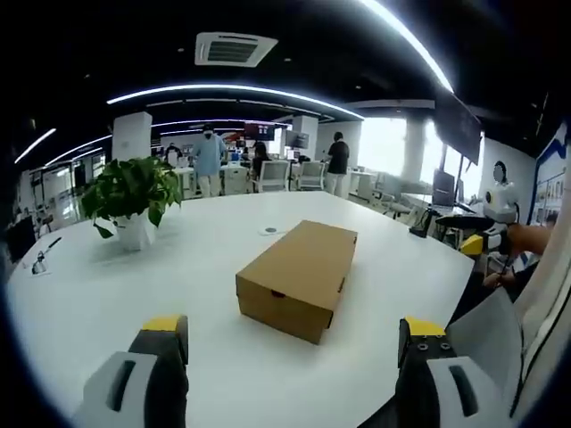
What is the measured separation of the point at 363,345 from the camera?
263mm

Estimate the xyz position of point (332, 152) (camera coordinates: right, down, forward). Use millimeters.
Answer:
(734, -1568, 3344)

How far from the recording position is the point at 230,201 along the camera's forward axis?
98.2cm

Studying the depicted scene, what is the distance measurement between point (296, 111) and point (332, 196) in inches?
213.28

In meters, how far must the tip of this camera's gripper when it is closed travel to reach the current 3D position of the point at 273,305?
0.156

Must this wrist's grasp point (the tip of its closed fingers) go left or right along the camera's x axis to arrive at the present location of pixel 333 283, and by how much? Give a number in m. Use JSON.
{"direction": "right", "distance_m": 0.063}

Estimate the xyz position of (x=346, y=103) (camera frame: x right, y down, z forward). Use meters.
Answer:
(1.423, -3.523, 4.095)

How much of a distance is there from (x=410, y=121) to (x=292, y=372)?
530.5cm

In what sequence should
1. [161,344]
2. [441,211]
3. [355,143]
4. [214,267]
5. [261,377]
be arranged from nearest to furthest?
[161,344]
[261,377]
[214,267]
[441,211]
[355,143]

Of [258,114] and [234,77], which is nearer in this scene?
[234,77]

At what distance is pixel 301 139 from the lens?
11.613 ft

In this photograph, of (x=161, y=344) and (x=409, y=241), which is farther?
(x=409, y=241)

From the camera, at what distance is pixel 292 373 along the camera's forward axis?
0.710 feet

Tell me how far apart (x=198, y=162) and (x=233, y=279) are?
2.525 m

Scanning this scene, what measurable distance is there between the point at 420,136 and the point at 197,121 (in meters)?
6.476

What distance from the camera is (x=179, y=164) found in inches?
164.48

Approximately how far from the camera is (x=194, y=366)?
198 mm

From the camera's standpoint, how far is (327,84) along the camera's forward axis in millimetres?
3183

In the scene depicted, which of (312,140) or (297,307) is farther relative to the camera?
(312,140)

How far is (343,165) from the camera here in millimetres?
3423

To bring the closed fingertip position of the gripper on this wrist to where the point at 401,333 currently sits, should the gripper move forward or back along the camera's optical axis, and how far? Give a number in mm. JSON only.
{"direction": "back", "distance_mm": 36}

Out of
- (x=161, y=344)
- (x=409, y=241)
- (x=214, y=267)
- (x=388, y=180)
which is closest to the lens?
(x=161, y=344)

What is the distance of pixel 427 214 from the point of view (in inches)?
35.54

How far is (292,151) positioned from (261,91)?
5.471ft

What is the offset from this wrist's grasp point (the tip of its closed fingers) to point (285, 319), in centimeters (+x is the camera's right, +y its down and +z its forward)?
(-1.0, 8.3, 14.6)

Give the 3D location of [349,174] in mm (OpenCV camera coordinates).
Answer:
(1273, -1365, 4083)

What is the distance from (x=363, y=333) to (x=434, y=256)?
510 mm
